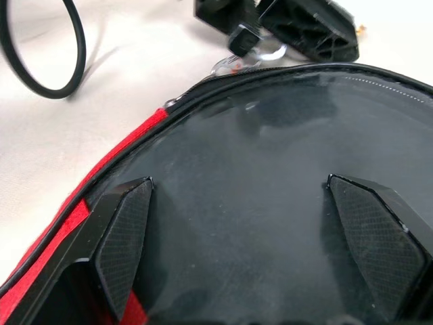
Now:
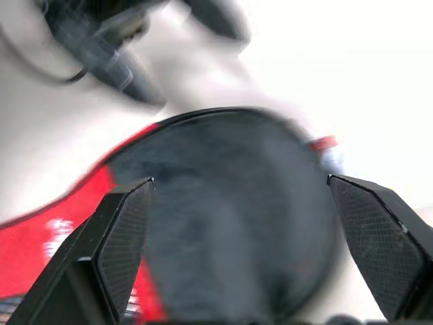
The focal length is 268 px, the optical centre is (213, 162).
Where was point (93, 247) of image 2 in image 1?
on the gripper
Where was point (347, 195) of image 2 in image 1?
on the gripper
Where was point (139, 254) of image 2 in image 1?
on the gripper
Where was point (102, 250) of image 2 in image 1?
on the gripper
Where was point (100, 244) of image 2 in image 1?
on the gripper
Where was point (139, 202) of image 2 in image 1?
on the gripper
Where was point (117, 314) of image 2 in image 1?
on the gripper
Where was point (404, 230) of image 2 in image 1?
on the gripper
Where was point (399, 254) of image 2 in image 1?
on the gripper
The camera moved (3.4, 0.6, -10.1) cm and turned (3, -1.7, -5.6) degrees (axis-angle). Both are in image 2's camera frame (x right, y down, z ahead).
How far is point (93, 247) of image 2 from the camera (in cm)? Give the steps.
Match in image 1: it moves with the camera, so can't triangulate
Depth ≈ 6.2 cm
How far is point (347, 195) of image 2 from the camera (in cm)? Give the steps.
Match in image 1: it moves with the camera, so can't triangulate
Depth ≈ 9.2 cm
